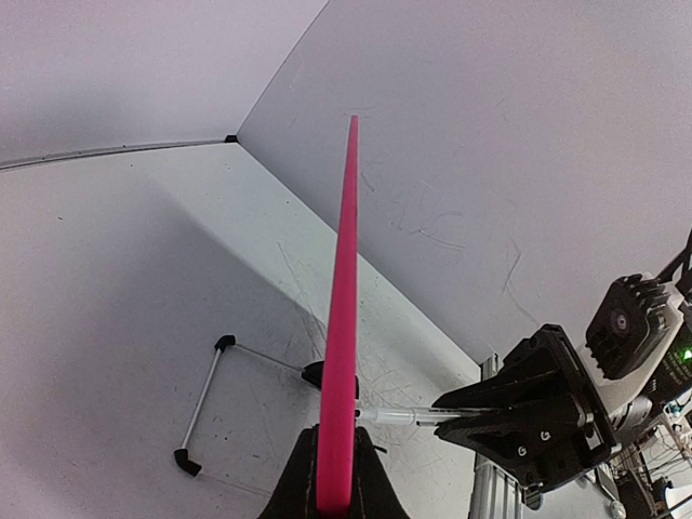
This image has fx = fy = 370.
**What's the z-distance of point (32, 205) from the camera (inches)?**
12.4 in

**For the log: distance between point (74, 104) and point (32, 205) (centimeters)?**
15.9 cm

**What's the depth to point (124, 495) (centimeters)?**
19.9 cm

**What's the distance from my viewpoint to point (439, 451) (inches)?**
17.3 in

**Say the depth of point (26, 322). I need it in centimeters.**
23.5 cm

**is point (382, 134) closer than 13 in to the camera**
no

